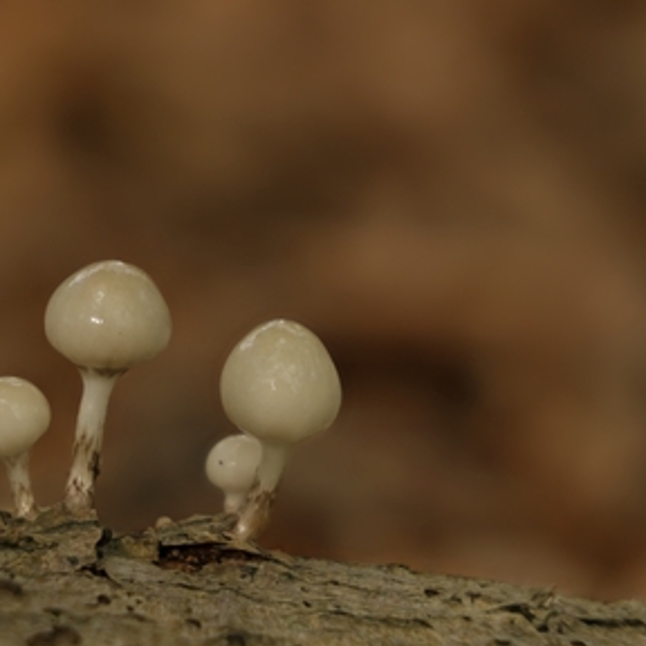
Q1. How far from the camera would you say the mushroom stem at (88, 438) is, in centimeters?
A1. 14.8 cm.

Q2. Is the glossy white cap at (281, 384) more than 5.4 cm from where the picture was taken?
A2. Yep.

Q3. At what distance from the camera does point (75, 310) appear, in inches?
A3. 5.5 in.

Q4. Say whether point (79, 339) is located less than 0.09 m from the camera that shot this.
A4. Nope.

